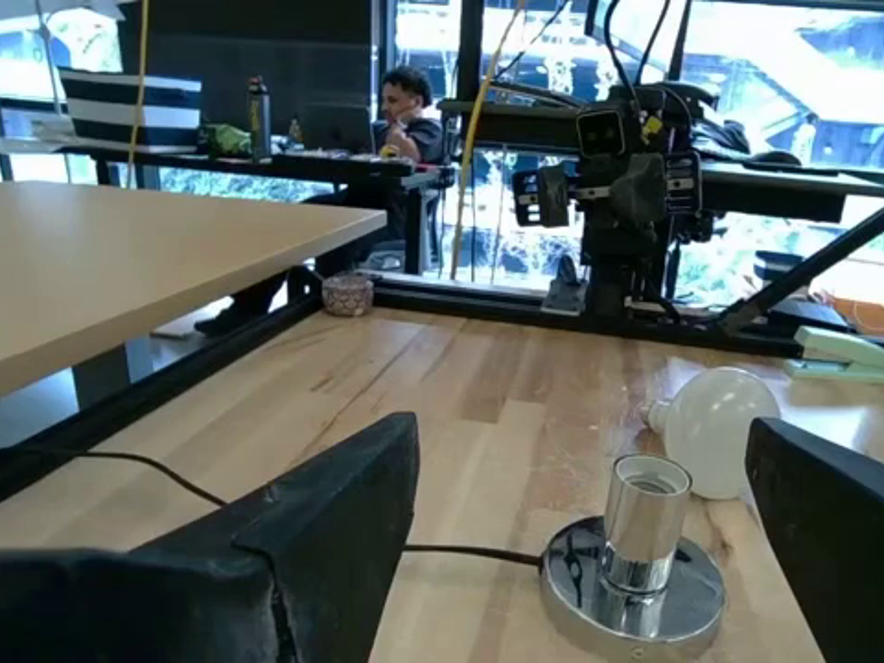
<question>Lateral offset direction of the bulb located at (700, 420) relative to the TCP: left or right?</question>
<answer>Right</answer>
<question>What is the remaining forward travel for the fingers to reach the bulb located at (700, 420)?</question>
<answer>12.3 in</answer>
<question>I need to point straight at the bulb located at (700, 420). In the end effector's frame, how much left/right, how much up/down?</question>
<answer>Right: 5.1 in, down: 6.3 in</answer>
